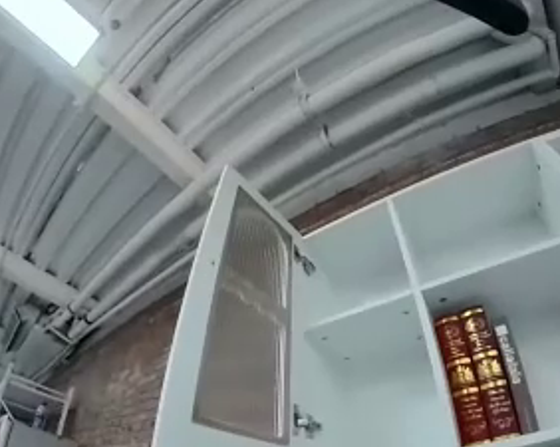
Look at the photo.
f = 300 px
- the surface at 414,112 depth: 126cm.
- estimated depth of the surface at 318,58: 151cm.
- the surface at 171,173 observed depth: 169cm.
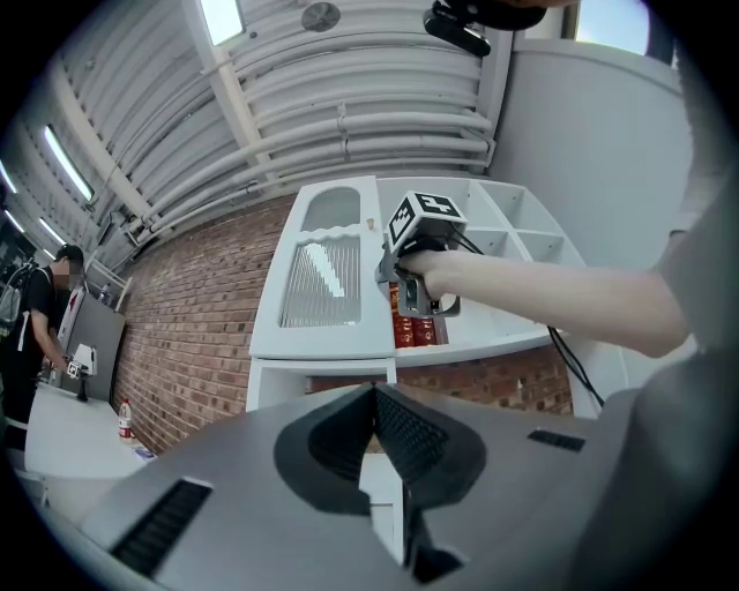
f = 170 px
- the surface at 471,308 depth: 57cm.
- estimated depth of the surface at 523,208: 59cm.
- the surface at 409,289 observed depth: 23cm.
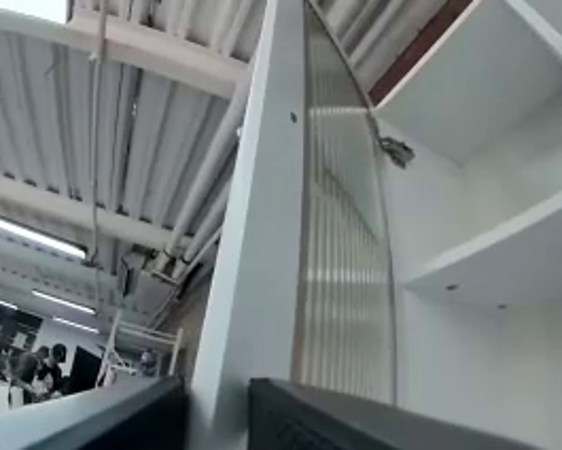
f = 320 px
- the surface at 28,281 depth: 367cm.
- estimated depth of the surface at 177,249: 251cm.
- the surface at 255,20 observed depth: 134cm.
